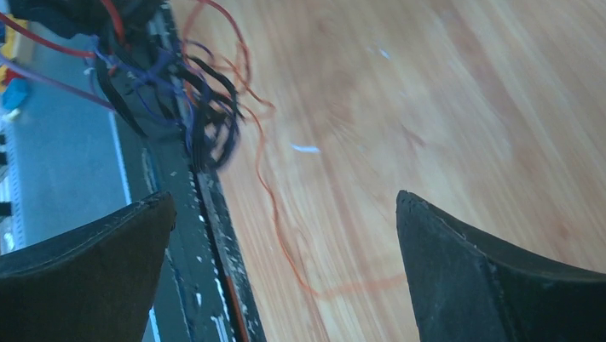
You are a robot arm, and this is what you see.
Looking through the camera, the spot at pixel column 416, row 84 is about 11 inches away.
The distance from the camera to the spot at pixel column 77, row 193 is 22 inches.
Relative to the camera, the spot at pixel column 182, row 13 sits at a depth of 18 inches.
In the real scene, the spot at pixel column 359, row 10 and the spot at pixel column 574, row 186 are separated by 8 inches, point to point.
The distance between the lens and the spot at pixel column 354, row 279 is 12 inches.
